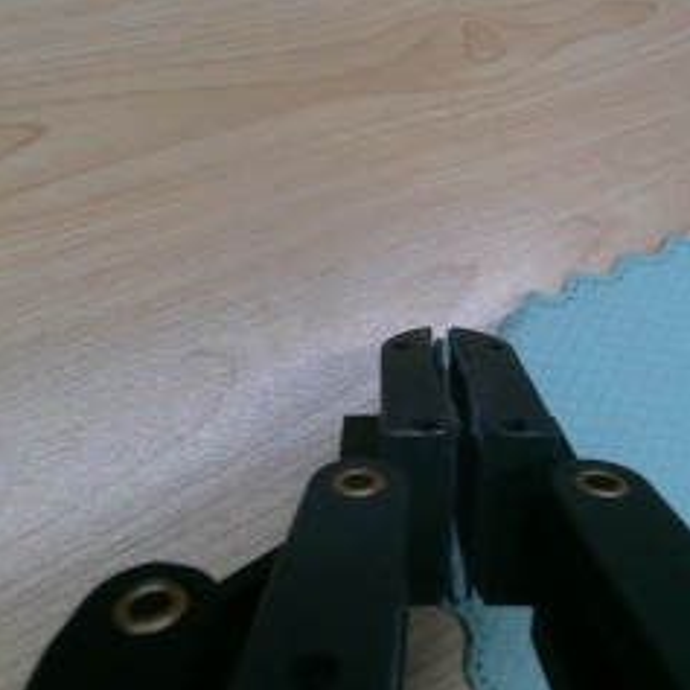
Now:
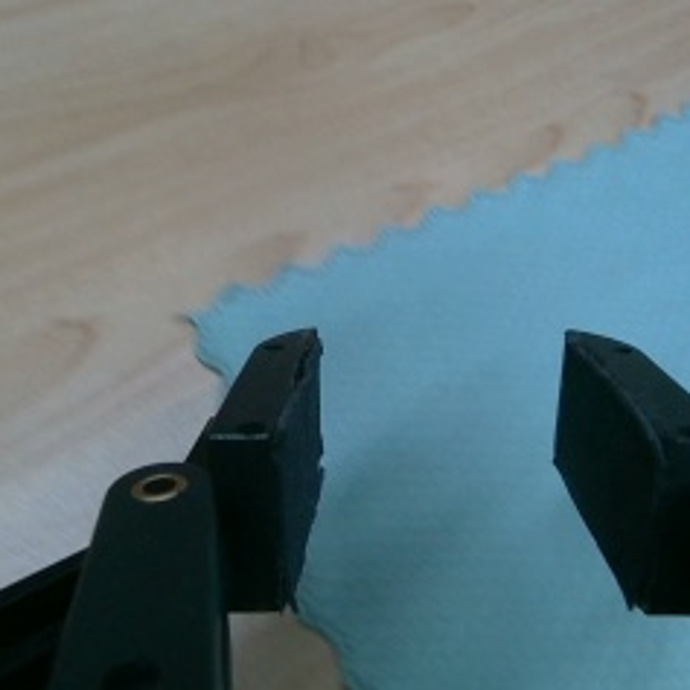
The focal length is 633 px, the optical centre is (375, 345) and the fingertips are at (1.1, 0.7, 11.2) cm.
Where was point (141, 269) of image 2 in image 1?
[295, 292]
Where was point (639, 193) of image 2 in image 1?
out of view
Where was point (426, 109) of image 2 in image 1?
[607, 126]
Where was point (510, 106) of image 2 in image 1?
out of view
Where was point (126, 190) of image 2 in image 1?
[275, 191]
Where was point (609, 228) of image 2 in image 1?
out of view
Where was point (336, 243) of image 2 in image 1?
[516, 283]
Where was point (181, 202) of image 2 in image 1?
[339, 212]
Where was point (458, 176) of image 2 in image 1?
[647, 213]
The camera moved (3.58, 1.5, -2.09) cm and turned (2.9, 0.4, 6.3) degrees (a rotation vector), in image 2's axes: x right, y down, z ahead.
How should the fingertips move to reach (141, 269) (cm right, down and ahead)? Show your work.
Match in image 1: (295, 292)
Lens distortion: small
With the camera's turn undone = (295, 292) rotated by (-2.9, -0.4, -6.3) degrees = (287, 333)
Parallax in x = 287 − 141 = 146 px
Pixels from centre = 287 − 375 = -88 px
Depth = (focal length × move right − pixels from centre × move ahead) ÷ parallax = (633 × 3.58 − (-88) × (-2.09)) ÷ 146 = (2266.14 − 183.92) ÷ 146 = 2082.22 ÷ 146 = 14.3 cm
Right of the camera = (x − centre x) × depth ÷ focal length = (141 − 375) × 14.3 ÷ 633 = -5.3 cm
Down from the camera = (y − centre y) × depth ÷ focal length = (269 − 345) × 14.3 ÷ 633 = -1.7 cm
Offset = (right, down, depth) − fingertips = (-5.3, -1.7, 14.3) − (1.1, 0.7, 11.2) = (-6.4, -2.4, 3.1) cm
Would the fingertips close on that exact spot? no
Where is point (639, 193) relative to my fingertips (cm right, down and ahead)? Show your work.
Match in image 1: out of view, so can't triangulate
Estimated depth ≈ 16.8 cm
Right of the camera = (x − centre x) × depth ÷ focal length = (639 − 375) × 16.8 ÷ 633 = 7.0 cm
Down from the camera = (y − centre y) × depth ÷ focal length = (193 − 345) × 16.8 ÷ 633 = -4.0 cm
Offset = (right, down, depth) − fingertips = (7.0, -4.0, 16.8) − (1.1, 0.7, 11.2) = (5.9, -4.7, 5.6) cm
Would the fingertips close on that exact spot? no
